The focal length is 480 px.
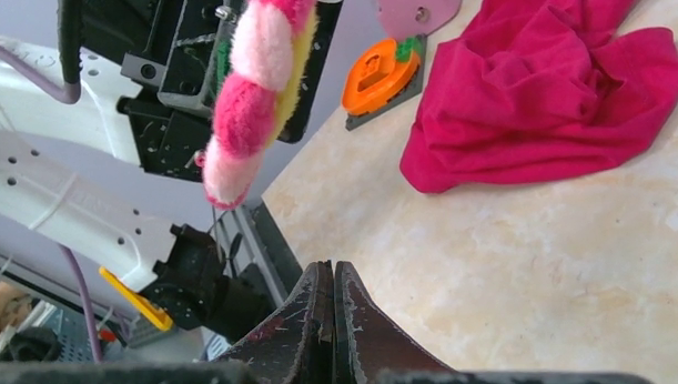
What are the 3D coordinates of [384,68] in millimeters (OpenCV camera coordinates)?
(65, -175, 683)

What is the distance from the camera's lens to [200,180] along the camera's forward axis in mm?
338

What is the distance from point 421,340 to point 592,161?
197 mm

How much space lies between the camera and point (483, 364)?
34.4 cm

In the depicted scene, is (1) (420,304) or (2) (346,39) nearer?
(1) (420,304)

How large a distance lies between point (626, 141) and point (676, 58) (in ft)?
0.274

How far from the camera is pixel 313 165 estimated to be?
0.717 metres

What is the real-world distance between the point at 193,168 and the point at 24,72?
12.5 cm

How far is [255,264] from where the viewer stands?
647 mm

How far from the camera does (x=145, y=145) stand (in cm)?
32.1

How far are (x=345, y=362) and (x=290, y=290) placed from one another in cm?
51.3

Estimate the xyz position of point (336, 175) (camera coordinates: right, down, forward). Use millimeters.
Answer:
(-3, -21, 653)

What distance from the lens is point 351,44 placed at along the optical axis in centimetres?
80.5

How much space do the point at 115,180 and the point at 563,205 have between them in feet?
2.139

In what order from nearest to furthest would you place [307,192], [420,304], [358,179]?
[420,304], [358,179], [307,192]

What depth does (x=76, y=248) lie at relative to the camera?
44.5cm

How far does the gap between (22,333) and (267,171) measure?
45.2cm

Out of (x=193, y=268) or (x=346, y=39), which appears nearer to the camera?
(x=193, y=268)

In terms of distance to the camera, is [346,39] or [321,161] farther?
[346,39]

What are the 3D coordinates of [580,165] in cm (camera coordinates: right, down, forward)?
(19.1, -2.1, 37.5)

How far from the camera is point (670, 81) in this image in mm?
364

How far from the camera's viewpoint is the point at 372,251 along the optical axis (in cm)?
50.8

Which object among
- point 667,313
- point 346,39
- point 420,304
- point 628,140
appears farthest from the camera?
point 346,39
